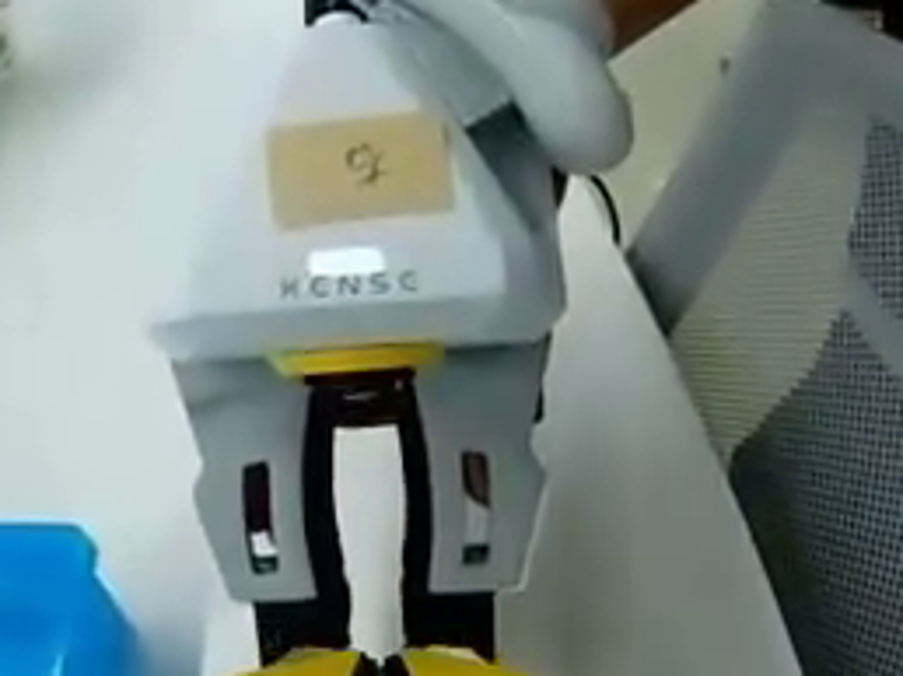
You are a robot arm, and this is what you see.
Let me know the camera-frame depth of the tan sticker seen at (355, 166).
around 0.100 meters

